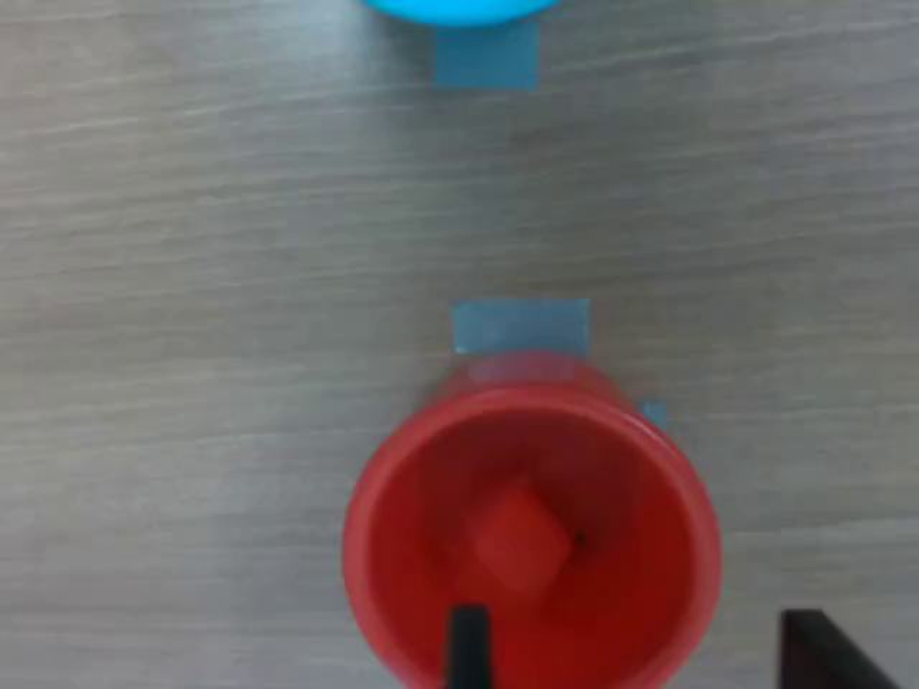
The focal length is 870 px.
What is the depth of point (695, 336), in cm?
28.0
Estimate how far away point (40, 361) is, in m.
0.298
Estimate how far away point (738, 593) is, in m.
0.301
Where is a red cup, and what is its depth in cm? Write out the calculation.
Position in the image: (375, 534)
Edge pixels: (346, 521), (715, 521)
Size in the image = 715 − 346 = 369 px
True size ≈ 9.0 cm
Distance from the camera = focal length × true size ÷ size in the image = 870 × 9.0 ÷ 369 = 21.2 cm
